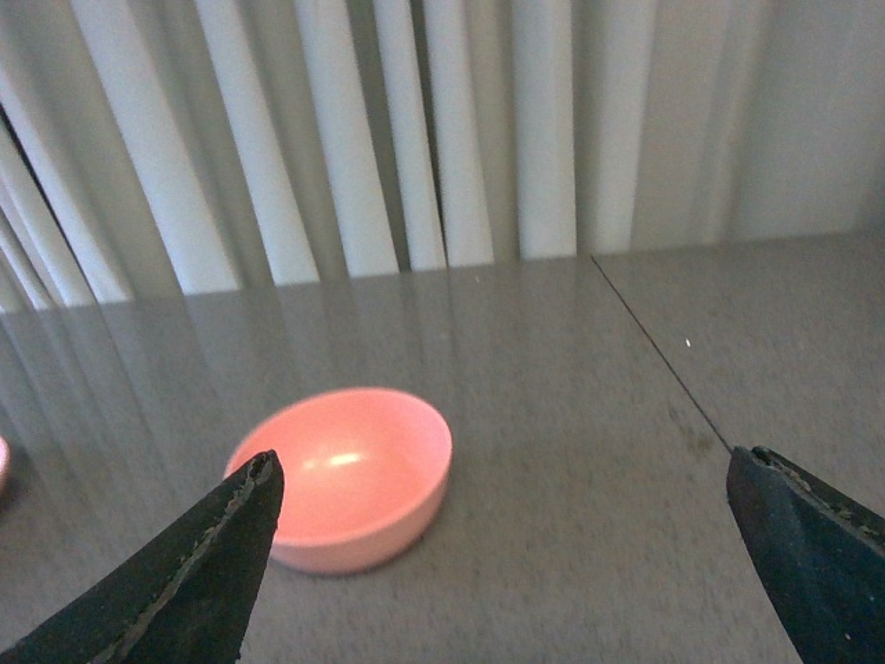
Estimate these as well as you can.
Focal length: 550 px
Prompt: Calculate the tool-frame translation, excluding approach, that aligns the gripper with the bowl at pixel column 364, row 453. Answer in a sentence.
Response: The sideways and vertical offset from the gripper's axis to the bowl at pixel column 364, row 453 is 2.6 in to the left and 7.8 in down.

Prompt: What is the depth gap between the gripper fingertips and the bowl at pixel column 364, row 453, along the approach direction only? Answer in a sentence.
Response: The forward offset of the bowl at pixel column 364, row 453 from the gripper's fingertips along the approach axis is 8.9 in.

